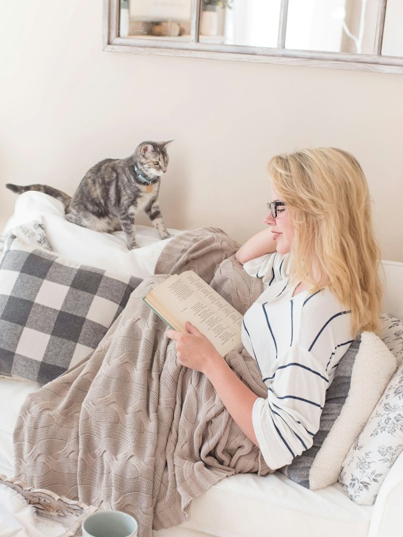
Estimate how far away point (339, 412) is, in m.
1.657
